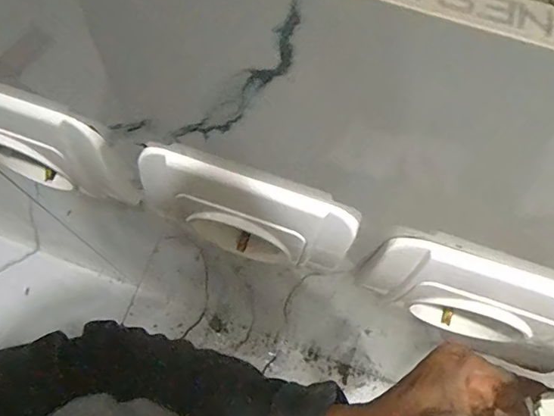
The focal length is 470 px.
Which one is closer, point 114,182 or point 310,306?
point 114,182

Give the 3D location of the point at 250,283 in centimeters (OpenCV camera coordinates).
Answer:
(-3.8, 10.4, 65.5)

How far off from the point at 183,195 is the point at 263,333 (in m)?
0.51

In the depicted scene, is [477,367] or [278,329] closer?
[477,367]

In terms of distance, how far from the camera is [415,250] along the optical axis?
153mm

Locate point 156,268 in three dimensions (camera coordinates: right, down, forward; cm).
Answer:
(-17.1, 8.6, 65.9)

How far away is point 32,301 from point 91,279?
88mm

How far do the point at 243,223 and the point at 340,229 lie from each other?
3.5 centimetres

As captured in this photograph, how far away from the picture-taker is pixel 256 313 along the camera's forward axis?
650 millimetres

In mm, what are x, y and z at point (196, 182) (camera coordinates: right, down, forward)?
(-27, -8, 156)

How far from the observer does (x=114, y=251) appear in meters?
0.66

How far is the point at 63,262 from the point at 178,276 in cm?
16.9

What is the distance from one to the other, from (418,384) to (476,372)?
32mm

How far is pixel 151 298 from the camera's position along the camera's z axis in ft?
2.15

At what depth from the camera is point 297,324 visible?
648 millimetres

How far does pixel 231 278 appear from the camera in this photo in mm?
654

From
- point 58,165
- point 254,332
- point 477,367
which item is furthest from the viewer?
point 254,332

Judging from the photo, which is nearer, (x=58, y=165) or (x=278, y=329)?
(x=58, y=165)

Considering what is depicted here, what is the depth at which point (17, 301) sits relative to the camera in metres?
0.65

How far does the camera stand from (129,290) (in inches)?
25.89

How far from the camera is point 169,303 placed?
65.3 cm

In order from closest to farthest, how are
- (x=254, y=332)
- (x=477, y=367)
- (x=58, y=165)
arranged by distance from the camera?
(x=58, y=165)
(x=477, y=367)
(x=254, y=332)

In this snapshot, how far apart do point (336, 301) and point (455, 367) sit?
15.30 inches
